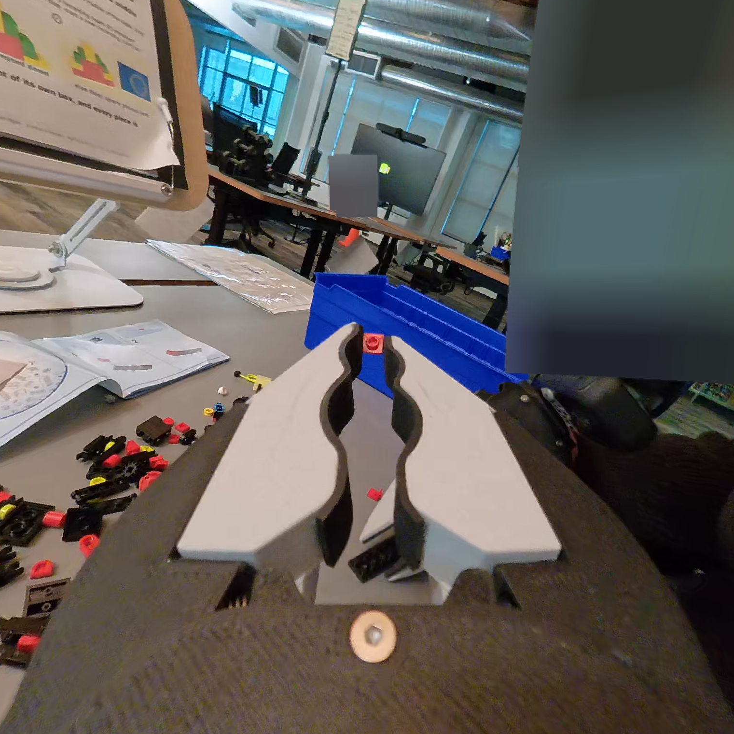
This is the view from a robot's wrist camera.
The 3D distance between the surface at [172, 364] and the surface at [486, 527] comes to 38 centimetres.
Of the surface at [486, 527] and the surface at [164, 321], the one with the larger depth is the surface at [164, 321].
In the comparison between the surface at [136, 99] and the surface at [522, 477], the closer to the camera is the surface at [522, 477].
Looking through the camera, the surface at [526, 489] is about 7 centimetres away.
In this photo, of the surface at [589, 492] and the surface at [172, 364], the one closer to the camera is the surface at [589, 492].
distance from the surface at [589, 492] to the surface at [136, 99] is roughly 51 centimetres
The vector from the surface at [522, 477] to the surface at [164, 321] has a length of 48 centimetres.
